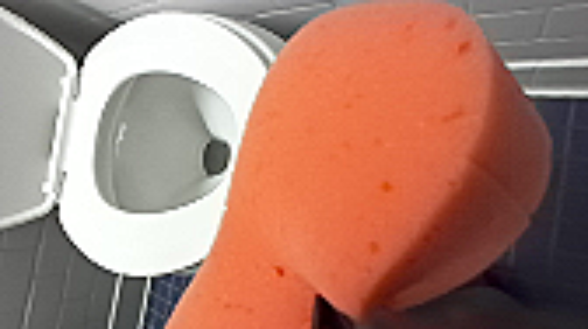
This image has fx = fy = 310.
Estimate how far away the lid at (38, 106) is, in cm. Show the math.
Actual span ≈ 30.5 cm
Opposite edges: (38, 33), (38, 215)
Span in pixels = 215 - 33 = 182 px
Distance from the camera = focal length · actual span / span in pixels = 310 · 30.5 / 182 = 52.0 cm
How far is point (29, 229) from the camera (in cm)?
75.6
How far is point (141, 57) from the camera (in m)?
0.46
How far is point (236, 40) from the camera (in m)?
0.39
